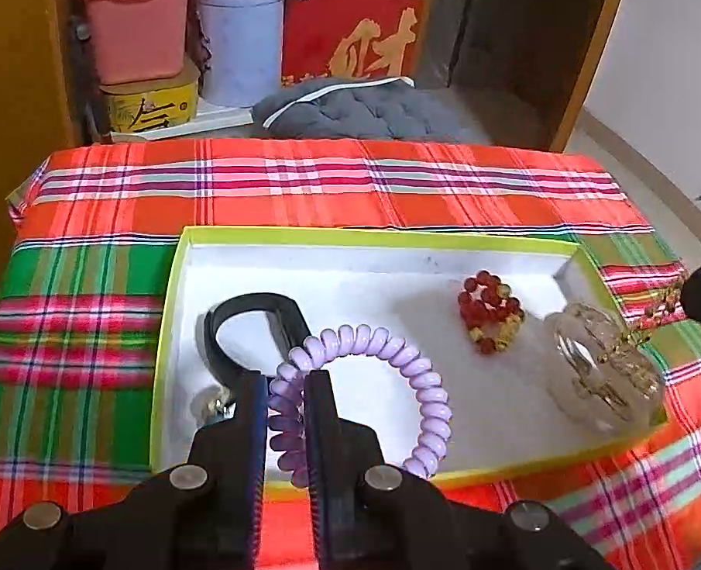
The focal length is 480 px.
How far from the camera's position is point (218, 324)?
0.25 metres

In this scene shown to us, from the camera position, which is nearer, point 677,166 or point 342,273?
point 342,273

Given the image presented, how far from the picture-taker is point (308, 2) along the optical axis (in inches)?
36.58

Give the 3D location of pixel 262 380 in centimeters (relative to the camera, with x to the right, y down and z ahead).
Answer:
(-2.1, 2.4, 11.4)

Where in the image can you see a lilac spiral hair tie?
(372, 385)

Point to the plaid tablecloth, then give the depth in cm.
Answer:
(372, 183), 38.0 cm

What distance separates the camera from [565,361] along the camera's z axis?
0.27 metres

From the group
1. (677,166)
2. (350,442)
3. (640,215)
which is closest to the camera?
(350,442)

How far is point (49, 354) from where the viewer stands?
0.729 feet

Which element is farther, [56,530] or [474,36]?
[474,36]

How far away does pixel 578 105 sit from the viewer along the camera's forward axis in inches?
44.58

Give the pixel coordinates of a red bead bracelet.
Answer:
(488, 311)

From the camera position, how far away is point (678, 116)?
1453 mm

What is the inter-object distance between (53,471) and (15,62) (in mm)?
560

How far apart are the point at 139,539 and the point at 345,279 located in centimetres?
24.4

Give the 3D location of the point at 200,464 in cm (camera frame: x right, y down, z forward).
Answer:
(-2.8, 3.5, 8.5)

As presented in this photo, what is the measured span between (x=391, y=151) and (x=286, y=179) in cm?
10.9

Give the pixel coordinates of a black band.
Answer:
(252,315)

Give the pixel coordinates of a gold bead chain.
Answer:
[639, 330]

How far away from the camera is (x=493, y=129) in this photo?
1.71 metres

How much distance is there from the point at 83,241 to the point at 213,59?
0.76 m

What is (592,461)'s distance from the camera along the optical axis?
23.9 cm
